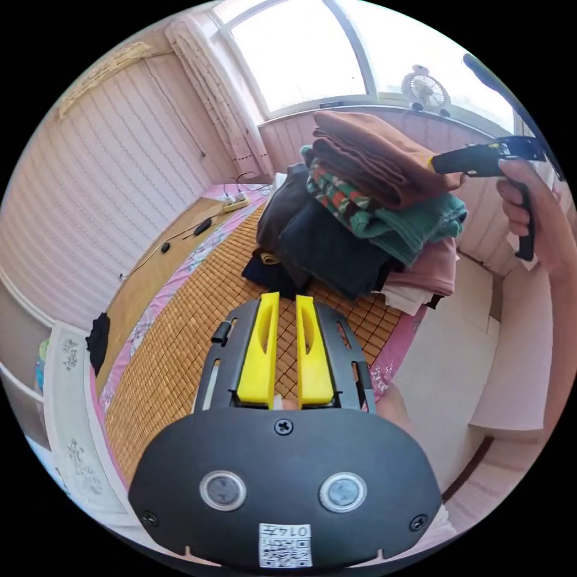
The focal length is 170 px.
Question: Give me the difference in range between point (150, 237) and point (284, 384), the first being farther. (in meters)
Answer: 0.885 metres

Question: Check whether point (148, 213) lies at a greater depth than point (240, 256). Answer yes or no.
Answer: Yes

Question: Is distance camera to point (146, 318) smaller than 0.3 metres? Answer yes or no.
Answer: No

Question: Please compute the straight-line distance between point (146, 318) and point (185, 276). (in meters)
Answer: 0.352 metres

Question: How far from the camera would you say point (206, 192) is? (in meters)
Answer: 1.433 metres

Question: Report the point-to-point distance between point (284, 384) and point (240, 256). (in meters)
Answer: 0.540 metres

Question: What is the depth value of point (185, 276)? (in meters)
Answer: 0.782 metres

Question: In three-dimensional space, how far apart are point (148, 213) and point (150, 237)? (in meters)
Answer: 0.239 metres

